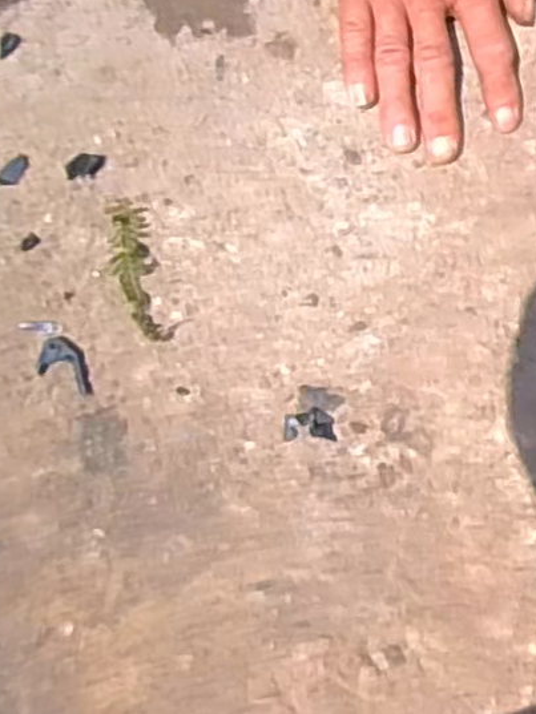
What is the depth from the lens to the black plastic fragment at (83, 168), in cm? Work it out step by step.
Opposite edges: (65, 167), (105, 164)
Real size across the view ≈ 2.3 cm
Size in the image = sqrt((105 - 65)^2 + (167 - 164)^2) = 40 px
Focal length ≈ 860 px
Distance from the camera = focal length * real size / size in the image = 860 * 2.3 / 40 = 49.4 cm
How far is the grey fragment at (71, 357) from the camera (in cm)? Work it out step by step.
Opposite edges: (36, 366), (93, 392)
Real size across the view ≈ 3.3 cm
Size in the image = sqrt((93 - 36)^2 + (392 - 366)^2) = 63 px
Distance from the camera = focal length * real size / size in the image = 860 * 3.3 / 63 = 45.0 cm
